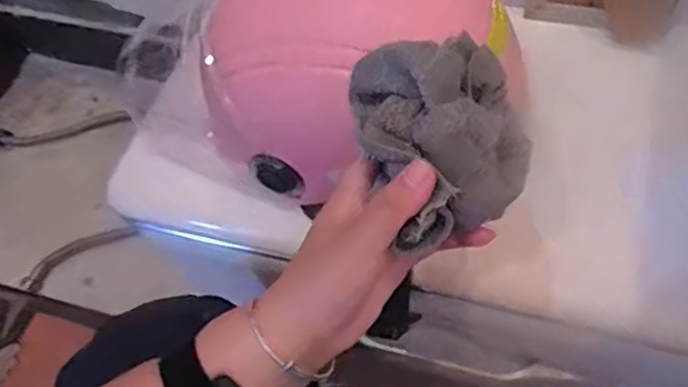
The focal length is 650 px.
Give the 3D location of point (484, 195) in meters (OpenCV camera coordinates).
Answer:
(0.073, 0.001, 0.324)

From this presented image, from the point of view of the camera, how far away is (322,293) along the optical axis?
1.024 feet

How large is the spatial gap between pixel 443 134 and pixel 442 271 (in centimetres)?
19.8

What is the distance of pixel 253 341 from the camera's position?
0.33 metres

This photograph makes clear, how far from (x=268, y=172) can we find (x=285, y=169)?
0.01m

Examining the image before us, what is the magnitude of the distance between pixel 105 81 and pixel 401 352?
74.2 cm

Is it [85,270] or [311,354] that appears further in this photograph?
[85,270]

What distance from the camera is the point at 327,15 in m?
0.43

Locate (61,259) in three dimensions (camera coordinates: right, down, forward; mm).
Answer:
(-369, 84, 934)

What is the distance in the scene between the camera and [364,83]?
13.98 inches

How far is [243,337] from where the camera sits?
33.2cm

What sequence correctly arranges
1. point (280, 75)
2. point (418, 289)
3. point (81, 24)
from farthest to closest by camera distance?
point (81, 24) > point (418, 289) > point (280, 75)

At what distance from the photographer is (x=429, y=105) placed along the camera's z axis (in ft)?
1.04

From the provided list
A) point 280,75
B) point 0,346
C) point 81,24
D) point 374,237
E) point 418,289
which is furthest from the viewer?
point 81,24

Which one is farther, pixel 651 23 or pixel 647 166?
pixel 651 23

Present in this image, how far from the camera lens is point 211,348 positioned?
332 mm

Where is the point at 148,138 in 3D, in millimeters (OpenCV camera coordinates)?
(-151, -46, 538)

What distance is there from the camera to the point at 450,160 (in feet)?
1.04

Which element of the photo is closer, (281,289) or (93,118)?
(281,289)

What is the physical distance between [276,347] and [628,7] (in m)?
0.41

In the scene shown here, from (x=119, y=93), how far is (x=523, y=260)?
0.80 metres

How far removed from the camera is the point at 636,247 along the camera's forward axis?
448 millimetres

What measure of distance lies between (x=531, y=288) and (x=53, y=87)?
2.886 ft
